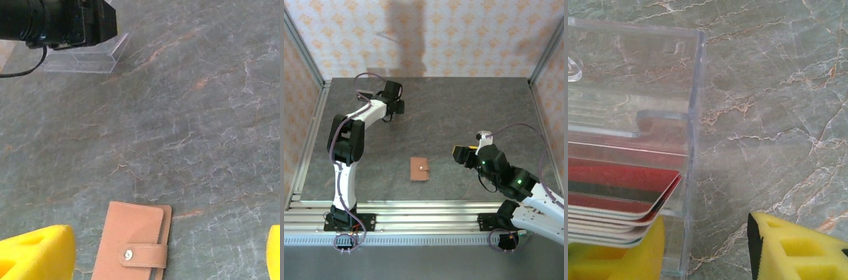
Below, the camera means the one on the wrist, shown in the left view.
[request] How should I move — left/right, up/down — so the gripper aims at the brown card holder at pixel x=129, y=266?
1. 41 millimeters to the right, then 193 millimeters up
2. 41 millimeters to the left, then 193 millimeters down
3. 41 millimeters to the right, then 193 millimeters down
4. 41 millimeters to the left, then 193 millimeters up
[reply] 2.
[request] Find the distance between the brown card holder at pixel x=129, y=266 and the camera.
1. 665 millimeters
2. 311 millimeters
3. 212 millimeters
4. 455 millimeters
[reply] 2.
